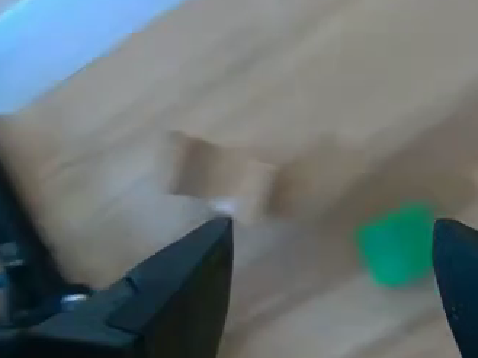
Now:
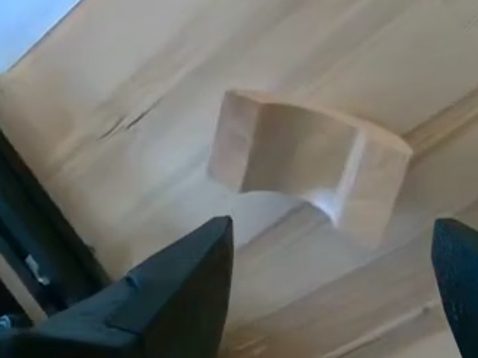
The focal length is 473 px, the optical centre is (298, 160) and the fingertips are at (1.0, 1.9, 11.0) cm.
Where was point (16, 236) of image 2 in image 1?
[1, 229]
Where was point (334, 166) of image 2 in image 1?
[234, 183]
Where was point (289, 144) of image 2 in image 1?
[203, 164]
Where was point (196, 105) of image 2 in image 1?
[144, 144]
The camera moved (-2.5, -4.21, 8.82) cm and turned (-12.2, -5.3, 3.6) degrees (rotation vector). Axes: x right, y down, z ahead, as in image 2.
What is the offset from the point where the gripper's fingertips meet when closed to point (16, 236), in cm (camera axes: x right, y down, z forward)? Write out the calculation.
Match in image 1: (1, 229)
Lens distortion: small
Without the rotation = (1, 229) rotated by (12.2, 5.3, -3.6) degrees = (63, 143)
Shift in y = 143 - 236 = -93 px
Pixels from centre = 143 - 160 = -17 px
Depth = (focal length × move down - pixels from centre × move ahead) / shift = (473 × (-4.21) - (-17) × 8.82) / (-93) = (-1991.33 - (-149.94)) / (-93) = -1841.39 / (-93) = 19.8 cm
Right of the camera = (x - centre x) × depth / focal length = (16 - 298) × 19.8 / 473 = -11.8 cm
Down from the camera = (y - centre y) × depth / focal length = (236 - 160) × 19.8 / 473 = 3.2 cm
Offset = (right, down, depth) - fingertips = (-11.8, 3.2, 19.8) - (1.0, 1.9, 11.0) = (-12.8, 1.3, 8.8) cm
If I closed now, would that point be between the fingertips? no
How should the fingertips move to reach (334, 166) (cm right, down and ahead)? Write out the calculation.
Match in image 1: (234, 183)
Lens distortion: small
Without the rotation = (234, 183) rotated by (12.2, 5.3, -3.6) degrees = (276, 84)
Shift in y = 84 - 166 = -82 px
Pixels from centre = 84 - 160 = -76 px
Depth = (focal length × move down - pixels from centre × move ahead) / shift = (473 × (-4.21) - (-76) × 8.82) / (-82) = (-1991.33 - (-670.32)) / (-82) = -1321.01 / (-82) = 16.1 cm
Right of the camera = (x - centre x) × depth / focal length = (334 - 298) × 16.1 / 473 = 1.2 cm
Down from the camera = (y - centre y) × depth / focal length = (166 - 160) × 16.1 / 473 = 0.2 cm
Offset = (right, down, depth) - fingertips = (1.2, 0.2, 16.1) - (1.0, 1.9, 11.0) = (0.2, -1.7, 5.1) cm
If I closed now, would that point be between the fingertips? no
